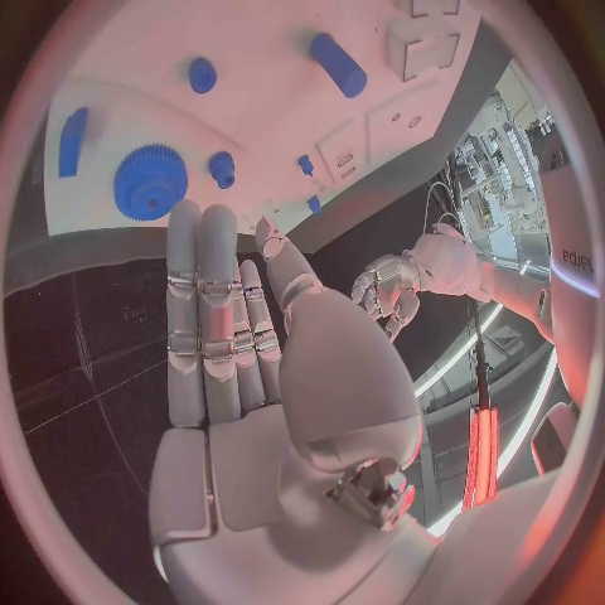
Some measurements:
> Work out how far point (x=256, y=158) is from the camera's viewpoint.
14.8 centimetres
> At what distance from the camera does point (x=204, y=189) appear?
14.6 centimetres
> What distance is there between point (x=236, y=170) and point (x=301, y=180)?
10.9 centimetres
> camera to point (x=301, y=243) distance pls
55.7 centimetres
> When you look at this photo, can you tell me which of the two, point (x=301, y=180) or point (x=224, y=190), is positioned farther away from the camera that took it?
Point (x=301, y=180)
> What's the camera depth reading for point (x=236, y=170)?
14.9 centimetres
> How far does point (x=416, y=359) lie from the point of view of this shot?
109.7 centimetres
